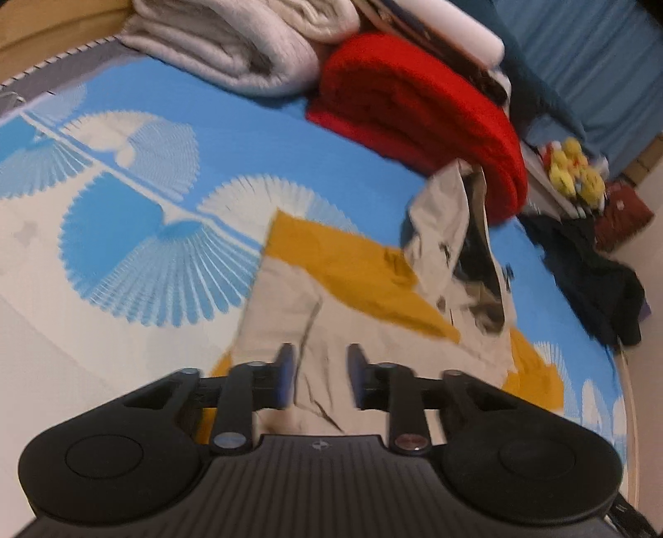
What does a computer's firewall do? Filters network traffic to block unwanted connections
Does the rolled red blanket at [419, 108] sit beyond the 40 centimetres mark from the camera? yep
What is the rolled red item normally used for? Keeping warm
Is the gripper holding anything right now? No, its jaws are open and nothing is held between them.
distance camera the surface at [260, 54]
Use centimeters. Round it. 50
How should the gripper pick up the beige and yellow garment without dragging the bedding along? Pinch only the garment's fabric, then lift
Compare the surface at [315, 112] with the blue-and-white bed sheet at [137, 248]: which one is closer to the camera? blue-and-white bed sheet at [137, 248]
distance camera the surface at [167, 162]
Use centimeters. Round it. 38
